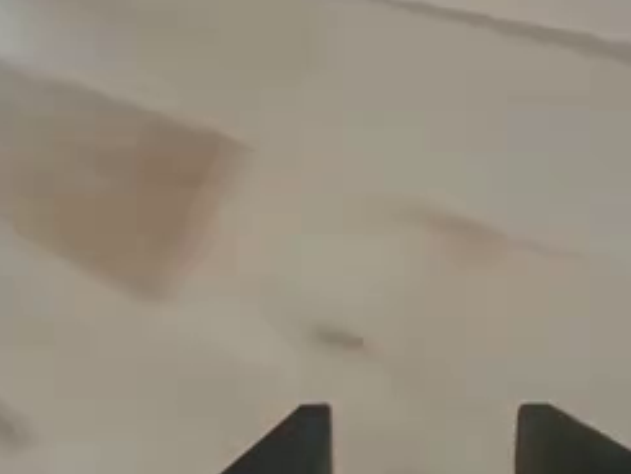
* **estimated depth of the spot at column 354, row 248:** 0.18 m
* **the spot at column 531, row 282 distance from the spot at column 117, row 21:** 0.15 m
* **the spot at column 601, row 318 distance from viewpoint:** 0.15 m
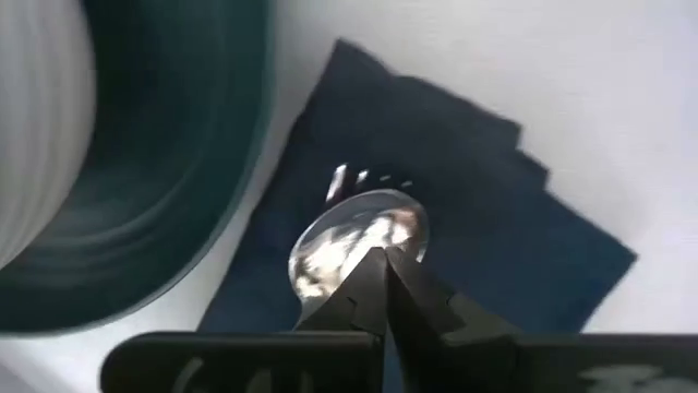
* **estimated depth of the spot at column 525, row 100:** 0.11 m
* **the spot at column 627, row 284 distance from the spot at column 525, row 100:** 0.08 m
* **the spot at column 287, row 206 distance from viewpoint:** 0.13 m
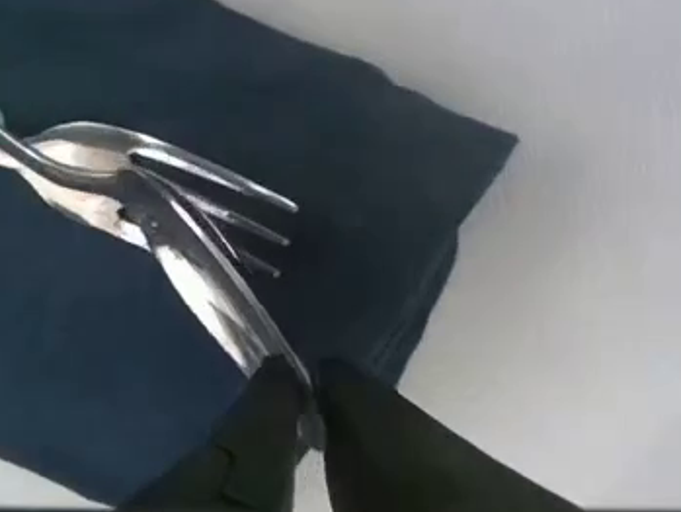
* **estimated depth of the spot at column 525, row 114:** 0.13 m
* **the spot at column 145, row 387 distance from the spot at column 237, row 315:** 0.04 m
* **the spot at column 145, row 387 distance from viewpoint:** 0.14 m
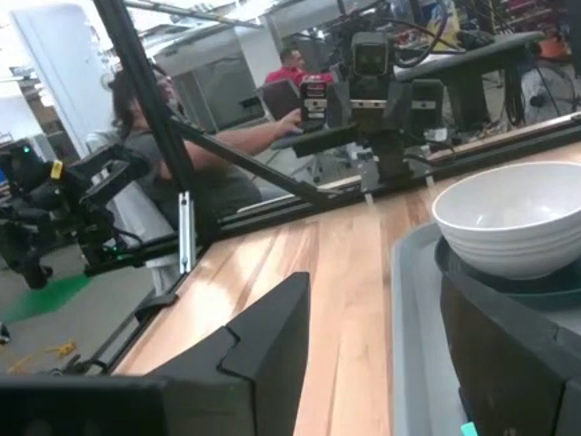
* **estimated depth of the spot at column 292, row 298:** 0.09 m
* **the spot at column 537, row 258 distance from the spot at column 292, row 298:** 0.32 m
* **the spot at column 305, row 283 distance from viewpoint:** 0.10 m
